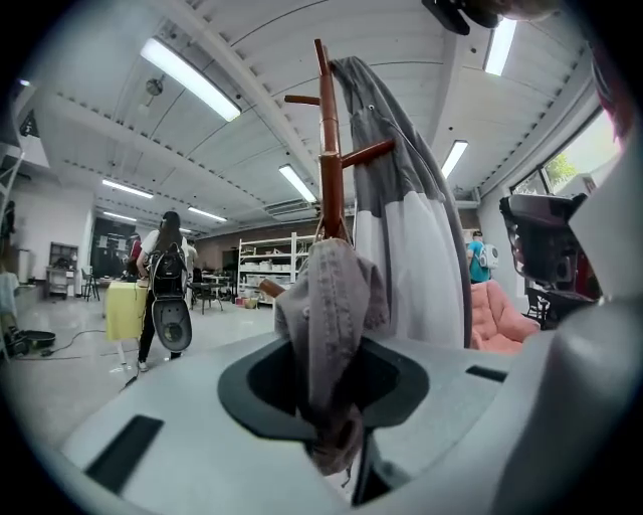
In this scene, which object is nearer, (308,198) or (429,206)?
(429,206)

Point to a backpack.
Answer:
[166, 287]

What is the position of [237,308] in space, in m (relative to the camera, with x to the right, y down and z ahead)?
(-2.065, 1.274, 3.326)

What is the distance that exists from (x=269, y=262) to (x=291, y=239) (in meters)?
0.87

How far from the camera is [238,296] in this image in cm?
389.8

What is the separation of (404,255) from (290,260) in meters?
3.68

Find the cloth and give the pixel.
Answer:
[328,311]

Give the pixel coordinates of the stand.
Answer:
(330, 152)

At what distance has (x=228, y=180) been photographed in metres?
2.58

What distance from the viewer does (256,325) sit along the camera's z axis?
2284 mm

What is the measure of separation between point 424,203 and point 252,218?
5.08m

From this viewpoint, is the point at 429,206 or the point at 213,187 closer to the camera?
the point at 429,206

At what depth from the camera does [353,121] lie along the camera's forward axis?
0.703 ft

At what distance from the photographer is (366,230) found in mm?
188

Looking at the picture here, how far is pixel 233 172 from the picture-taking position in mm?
2354

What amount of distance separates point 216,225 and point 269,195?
9.298ft

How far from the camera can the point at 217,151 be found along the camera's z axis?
177.4 centimetres

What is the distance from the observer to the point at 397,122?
192mm

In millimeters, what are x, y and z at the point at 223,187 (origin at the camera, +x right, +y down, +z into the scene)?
(-2122, -1482, 2771)

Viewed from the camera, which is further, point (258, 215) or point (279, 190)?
point (258, 215)
